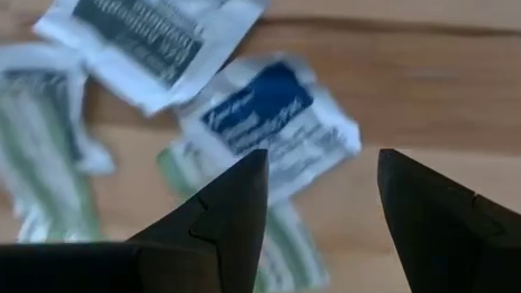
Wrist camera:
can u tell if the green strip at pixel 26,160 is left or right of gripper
Left.
